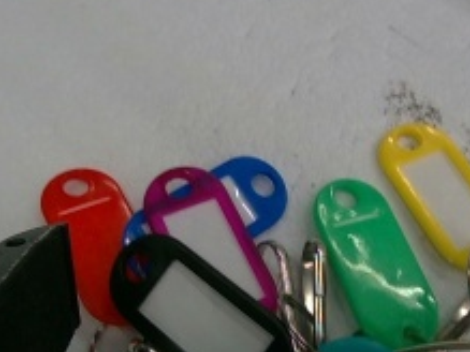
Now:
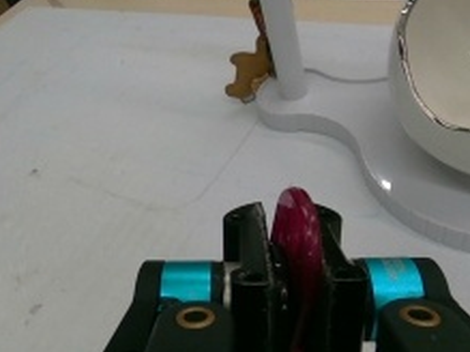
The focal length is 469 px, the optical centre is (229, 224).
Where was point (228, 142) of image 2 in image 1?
out of view
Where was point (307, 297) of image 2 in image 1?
on the gripper
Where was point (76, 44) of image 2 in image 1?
out of view
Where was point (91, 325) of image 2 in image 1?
out of view
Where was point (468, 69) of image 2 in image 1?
out of view
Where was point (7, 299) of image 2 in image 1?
out of view
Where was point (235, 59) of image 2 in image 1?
out of view
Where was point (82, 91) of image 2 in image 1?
out of view
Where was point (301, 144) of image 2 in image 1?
out of view
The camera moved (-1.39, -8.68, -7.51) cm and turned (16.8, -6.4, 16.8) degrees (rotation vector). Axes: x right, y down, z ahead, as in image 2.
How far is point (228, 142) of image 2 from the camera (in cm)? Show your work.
In image 1: out of view, so can't triangulate
Estimated depth: about 35.8 cm
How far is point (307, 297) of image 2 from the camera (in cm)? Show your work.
In image 1: it moves with the camera, so can't triangulate
Estimated depth: about 8.7 cm
